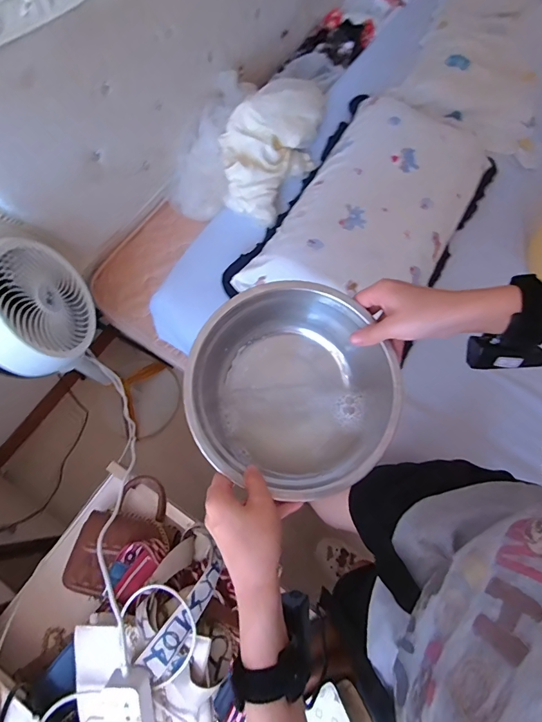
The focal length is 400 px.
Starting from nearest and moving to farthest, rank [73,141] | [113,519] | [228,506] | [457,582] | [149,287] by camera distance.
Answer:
[457,582] < [228,506] < [113,519] < [73,141] < [149,287]

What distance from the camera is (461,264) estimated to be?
1.017m

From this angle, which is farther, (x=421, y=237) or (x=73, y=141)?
(x=421, y=237)

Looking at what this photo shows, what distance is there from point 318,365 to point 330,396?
0.041 m

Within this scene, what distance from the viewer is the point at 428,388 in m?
0.907

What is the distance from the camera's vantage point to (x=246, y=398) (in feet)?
1.569

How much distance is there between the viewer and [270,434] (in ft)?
1.527

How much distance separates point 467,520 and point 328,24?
1.611 metres

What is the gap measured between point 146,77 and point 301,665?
3.575 feet

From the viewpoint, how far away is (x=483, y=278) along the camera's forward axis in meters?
1.025

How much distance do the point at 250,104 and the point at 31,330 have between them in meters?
0.716

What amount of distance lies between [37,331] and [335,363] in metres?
0.523

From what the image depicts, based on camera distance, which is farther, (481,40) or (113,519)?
(481,40)

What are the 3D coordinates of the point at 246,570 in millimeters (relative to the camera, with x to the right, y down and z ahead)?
(-20, 170, 326)

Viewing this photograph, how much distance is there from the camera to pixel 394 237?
3.008 ft

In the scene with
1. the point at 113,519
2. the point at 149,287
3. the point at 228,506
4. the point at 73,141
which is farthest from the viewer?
the point at 149,287

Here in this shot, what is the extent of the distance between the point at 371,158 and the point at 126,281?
0.707m

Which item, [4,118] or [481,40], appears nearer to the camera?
[4,118]

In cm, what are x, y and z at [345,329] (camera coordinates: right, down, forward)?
(8.5, -3.6, 45.9)

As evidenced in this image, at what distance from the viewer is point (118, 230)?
1026 mm

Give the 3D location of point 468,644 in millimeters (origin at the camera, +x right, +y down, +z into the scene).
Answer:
(124, 177, 251)

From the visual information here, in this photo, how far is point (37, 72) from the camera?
0.717 meters

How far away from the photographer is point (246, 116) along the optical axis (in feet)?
3.170
